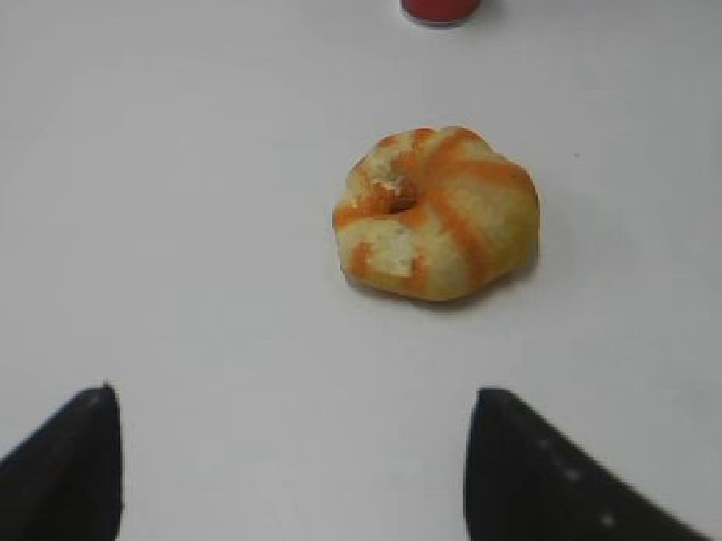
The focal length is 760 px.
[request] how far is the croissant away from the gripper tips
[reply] Something like 23.3 centimeters.
